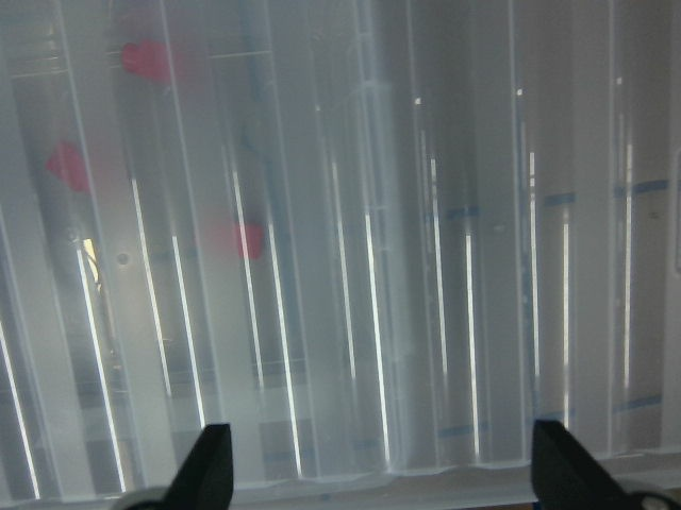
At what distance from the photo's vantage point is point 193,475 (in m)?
0.12

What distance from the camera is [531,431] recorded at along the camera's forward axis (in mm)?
539

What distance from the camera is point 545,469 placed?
137 mm

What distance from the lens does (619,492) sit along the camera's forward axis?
0.11 metres
